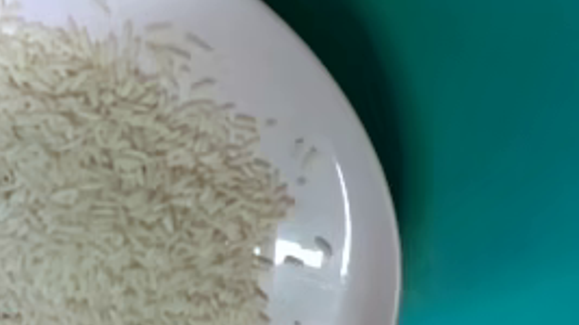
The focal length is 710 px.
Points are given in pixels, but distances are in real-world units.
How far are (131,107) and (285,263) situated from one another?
6.0 cm

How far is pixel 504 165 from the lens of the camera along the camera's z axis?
0.616 ft

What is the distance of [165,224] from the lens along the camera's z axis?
7.87 inches

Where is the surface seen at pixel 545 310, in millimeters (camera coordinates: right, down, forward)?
(77, 45, 205)

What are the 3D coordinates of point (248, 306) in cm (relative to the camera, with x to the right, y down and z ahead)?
(-1.1, 4.1, 21.2)

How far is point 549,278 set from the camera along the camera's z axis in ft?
0.656

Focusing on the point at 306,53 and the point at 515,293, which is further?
the point at 515,293

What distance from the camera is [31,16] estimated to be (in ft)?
0.617

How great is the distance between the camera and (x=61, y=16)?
18.6 cm

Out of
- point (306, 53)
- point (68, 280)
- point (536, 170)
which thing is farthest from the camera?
point (68, 280)

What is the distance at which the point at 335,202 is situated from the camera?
0.196 metres

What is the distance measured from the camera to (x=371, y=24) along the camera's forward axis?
179 millimetres

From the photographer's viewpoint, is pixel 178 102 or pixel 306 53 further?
pixel 178 102

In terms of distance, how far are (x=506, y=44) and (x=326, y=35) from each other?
0.152ft

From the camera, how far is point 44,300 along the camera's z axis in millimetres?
215

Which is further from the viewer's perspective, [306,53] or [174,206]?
[174,206]

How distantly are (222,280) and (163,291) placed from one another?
16 millimetres

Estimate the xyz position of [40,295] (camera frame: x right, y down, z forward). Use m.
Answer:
(-0.067, 0.036, 0.215)

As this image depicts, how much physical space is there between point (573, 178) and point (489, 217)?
1.04 inches

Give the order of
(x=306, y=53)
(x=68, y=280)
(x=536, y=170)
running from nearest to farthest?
1. (x=306, y=53)
2. (x=536, y=170)
3. (x=68, y=280)

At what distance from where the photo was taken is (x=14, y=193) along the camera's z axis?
203mm

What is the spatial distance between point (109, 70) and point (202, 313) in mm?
74

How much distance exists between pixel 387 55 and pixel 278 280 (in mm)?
73
